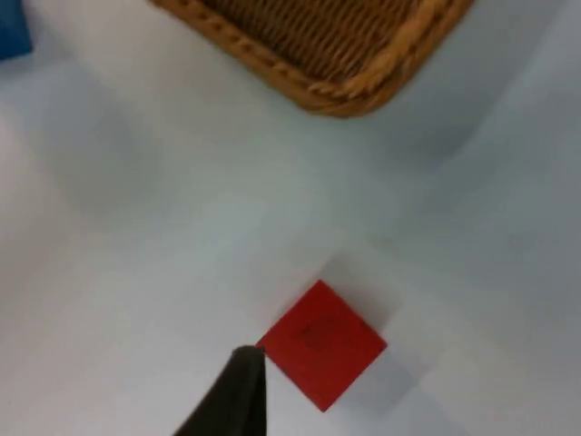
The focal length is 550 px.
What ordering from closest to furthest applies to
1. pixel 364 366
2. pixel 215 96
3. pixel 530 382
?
pixel 364 366 < pixel 530 382 < pixel 215 96

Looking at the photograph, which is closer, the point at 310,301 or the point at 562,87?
the point at 310,301

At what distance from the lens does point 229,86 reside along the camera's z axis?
35.7 cm

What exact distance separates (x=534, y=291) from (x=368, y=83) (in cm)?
15.8

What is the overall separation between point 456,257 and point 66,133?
0.837 ft

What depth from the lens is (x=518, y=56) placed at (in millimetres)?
353

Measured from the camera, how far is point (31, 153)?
35.4 cm

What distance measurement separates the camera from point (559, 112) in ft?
1.133

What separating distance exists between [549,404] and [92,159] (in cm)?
31.0

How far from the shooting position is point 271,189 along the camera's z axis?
0.344 meters

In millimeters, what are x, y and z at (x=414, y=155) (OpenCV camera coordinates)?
(77, -48, 344)

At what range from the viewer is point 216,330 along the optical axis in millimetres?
332

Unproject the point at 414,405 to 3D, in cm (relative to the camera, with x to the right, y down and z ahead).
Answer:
(7.2, 9.9, 32.0)

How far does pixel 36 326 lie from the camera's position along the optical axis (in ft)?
1.104

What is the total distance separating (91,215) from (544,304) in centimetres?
27.8

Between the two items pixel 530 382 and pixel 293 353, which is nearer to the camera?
pixel 293 353

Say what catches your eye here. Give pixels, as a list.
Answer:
- blue cube [14, 28]

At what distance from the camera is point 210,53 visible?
0.361 metres
